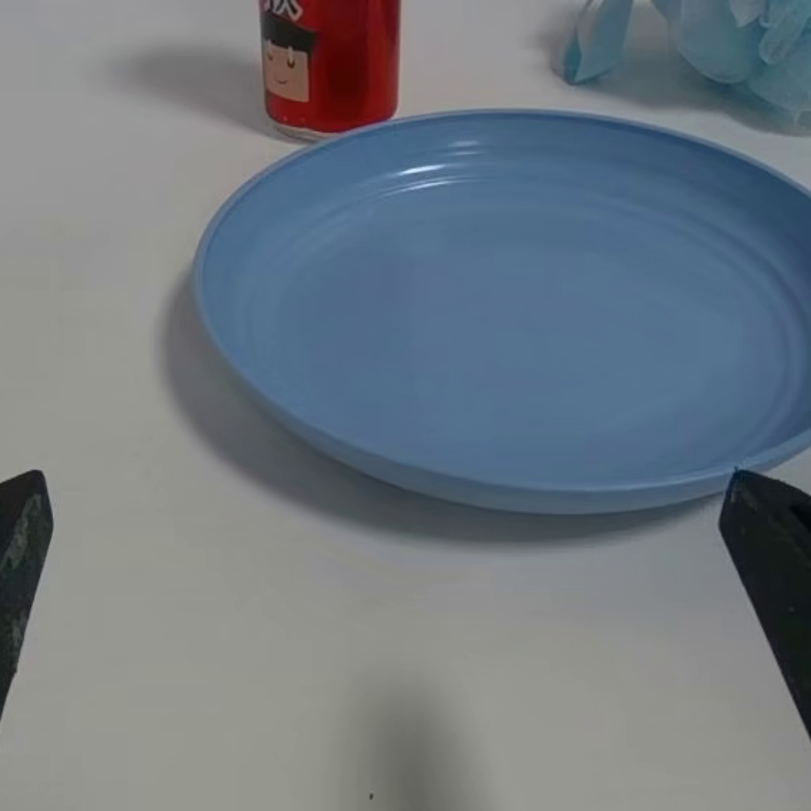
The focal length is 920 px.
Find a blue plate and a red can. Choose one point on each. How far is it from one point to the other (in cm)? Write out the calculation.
Blue plate: pixel (548, 311), depth ≈ 29.0 cm
Red can: pixel (333, 87), depth ≈ 37.1 cm
Offset across the image ≈ 12.7 cm
Depth offset = 37.1 - 29.0 = 8.1 cm
Straight-line distance = sqrt(offset across the image^2 + depth offset^2) = sqrt(12.7^2 + 8.1^2) = 15.1 cm
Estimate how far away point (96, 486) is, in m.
0.252
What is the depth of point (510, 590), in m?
0.220
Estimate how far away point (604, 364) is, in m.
0.272
